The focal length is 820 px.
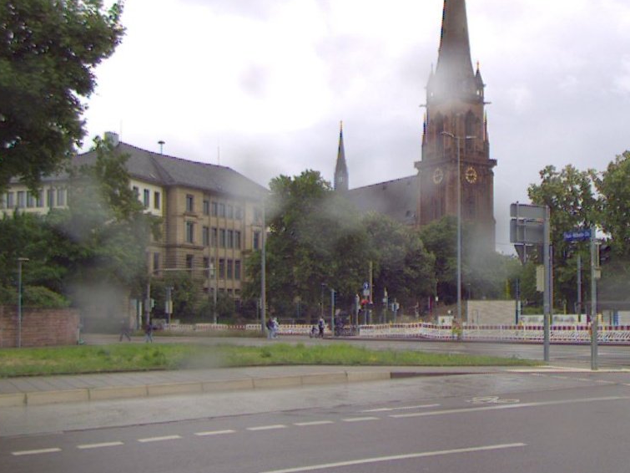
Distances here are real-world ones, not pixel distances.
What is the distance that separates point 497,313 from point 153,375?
49941 millimetres

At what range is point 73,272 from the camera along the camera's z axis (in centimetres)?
5804

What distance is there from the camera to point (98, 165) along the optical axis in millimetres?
66951

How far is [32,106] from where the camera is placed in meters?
19.1

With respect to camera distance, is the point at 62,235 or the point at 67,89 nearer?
the point at 67,89

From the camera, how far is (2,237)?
2357 inches

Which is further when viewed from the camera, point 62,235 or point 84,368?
point 62,235

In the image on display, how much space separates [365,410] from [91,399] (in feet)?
17.6

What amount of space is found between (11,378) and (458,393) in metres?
8.17

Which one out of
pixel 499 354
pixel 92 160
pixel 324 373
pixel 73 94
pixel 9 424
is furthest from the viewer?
pixel 92 160

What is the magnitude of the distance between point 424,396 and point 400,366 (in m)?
4.33

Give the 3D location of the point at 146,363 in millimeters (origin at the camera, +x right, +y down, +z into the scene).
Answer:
(-3517, 2573, 17380)

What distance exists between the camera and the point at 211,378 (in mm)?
15148

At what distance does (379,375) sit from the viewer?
1655 cm

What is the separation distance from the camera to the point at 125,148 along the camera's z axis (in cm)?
6726

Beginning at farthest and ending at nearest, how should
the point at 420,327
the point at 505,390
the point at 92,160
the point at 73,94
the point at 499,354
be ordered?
the point at 92,160
the point at 420,327
the point at 499,354
the point at 73,94
the point at 505,390

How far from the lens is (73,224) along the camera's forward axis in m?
60.3

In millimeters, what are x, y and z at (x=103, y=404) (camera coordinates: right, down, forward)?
(-3611, 2787, 14220)

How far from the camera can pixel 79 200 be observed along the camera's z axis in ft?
191

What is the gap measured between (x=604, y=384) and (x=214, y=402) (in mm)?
6643

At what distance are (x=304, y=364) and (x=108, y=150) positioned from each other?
54.2 meters

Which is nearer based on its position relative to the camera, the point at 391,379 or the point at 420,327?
the point at 391,379

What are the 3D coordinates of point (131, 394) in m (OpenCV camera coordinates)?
(-3.18, 2.64, 14.43)
